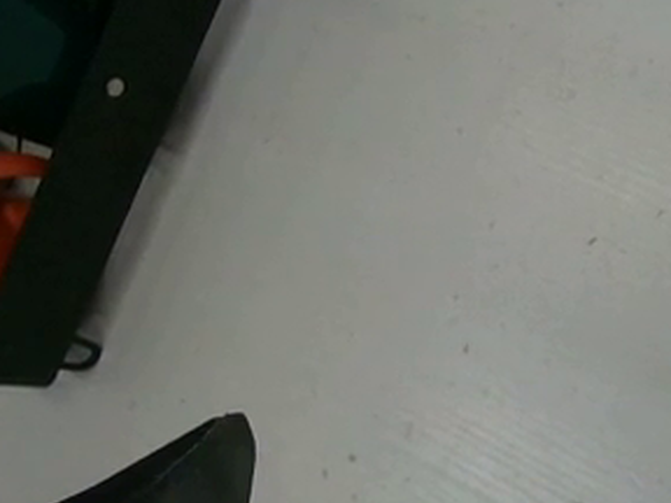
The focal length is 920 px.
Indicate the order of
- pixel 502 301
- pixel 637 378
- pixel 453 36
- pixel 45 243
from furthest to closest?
pixel 45 243, pixel 453 36, pixel 502 301, pixel 637 378

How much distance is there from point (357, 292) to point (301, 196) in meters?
0.055

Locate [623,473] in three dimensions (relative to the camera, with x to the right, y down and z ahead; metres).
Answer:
(0.099, 0.077, 0.304)

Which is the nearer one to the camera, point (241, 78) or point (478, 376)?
point (478, 376)

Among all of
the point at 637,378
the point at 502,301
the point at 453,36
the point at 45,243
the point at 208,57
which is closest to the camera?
the point at 637,378

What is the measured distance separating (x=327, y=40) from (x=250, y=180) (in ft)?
0.238

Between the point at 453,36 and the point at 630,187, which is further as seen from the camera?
the point at 453,36

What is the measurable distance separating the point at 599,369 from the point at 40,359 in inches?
10.59

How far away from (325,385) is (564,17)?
17.9 centimetres

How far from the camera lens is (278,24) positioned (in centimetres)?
44.5

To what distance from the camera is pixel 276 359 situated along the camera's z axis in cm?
40.9

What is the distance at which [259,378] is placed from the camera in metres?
0.413

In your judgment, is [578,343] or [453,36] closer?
[578,343]

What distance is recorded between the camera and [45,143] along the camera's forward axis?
0.444 metres

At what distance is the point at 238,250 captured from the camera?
0.434 m

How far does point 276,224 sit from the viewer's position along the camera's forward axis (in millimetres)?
423

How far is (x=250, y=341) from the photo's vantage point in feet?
1.379

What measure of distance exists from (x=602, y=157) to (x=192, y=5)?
20.4 centimetres

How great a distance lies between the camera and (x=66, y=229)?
434 millimetres

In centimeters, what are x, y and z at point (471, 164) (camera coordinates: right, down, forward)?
(5.5, -3.5, 36.6)

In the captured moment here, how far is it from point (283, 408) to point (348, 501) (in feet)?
0.172

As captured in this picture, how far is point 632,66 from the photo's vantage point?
330 millimetres

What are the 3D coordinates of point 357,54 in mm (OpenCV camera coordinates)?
(11, -86, 412)
